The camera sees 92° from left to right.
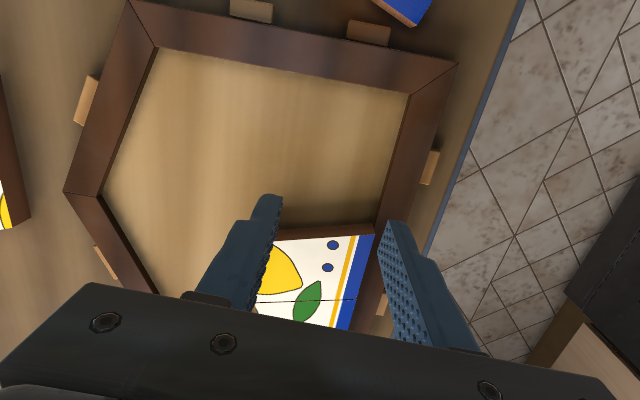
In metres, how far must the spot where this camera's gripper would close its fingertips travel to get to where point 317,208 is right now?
0.031

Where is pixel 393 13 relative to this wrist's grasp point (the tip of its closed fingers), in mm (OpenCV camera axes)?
(28, -97, -12)

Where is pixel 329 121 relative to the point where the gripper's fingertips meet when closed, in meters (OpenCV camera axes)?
(-0.001, -0.053, 0.008)

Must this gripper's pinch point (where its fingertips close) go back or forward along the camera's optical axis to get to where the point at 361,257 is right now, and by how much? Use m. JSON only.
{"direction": "forward", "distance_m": 0.026}

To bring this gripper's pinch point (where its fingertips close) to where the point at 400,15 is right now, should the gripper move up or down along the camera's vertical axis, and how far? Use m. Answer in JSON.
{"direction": "up", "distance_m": 0.094}

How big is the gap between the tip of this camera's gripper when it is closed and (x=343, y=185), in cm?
3.1

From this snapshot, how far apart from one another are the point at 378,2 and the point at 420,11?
0.063 ft

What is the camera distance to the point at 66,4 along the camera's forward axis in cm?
14.7

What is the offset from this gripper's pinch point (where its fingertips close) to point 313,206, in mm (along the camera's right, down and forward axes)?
(-10, -8, 28)

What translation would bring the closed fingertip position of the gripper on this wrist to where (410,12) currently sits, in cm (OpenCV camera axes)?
(3.3, -9.3, -2.0)

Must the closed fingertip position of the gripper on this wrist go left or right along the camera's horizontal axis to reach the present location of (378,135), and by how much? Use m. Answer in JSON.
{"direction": "right", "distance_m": 0.025}

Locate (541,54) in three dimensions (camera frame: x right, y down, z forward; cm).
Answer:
(61.8, -40.6, 86.1)

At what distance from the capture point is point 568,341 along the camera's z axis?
1170 mm

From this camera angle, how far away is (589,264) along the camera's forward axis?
1.088 m

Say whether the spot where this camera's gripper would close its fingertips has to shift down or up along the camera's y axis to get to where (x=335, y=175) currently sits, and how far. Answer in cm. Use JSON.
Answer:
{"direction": "up", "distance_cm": 2.6}

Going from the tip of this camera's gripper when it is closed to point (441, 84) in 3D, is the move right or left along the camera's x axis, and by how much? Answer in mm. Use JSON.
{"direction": "right", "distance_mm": 52}

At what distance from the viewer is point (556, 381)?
0.064 m

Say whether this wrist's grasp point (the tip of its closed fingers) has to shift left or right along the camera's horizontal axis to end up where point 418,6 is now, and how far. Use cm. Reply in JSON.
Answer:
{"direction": "right", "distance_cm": 3.6}
